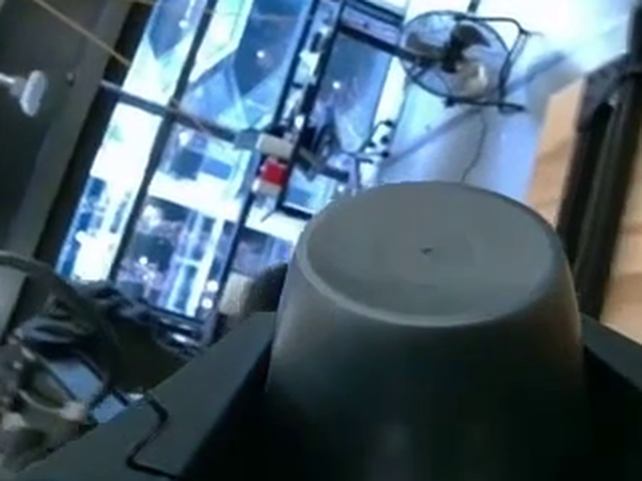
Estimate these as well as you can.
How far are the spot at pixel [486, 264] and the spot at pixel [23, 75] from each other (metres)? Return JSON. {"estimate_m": 4.81}
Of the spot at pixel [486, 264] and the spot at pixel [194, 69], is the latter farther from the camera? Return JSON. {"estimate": true}
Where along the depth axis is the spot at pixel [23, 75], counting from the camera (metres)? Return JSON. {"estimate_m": 4.36}
